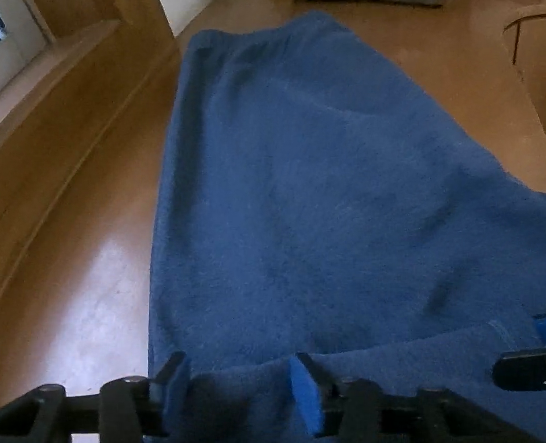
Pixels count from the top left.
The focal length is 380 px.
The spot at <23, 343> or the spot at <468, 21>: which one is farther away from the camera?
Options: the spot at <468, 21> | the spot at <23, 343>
the spot at <468, 21>
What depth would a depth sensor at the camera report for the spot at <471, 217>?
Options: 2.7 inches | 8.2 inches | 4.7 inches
8.2 inches
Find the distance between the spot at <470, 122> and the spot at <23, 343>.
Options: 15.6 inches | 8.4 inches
15.6 inches
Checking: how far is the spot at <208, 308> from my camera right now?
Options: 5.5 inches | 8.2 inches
8.2 inches
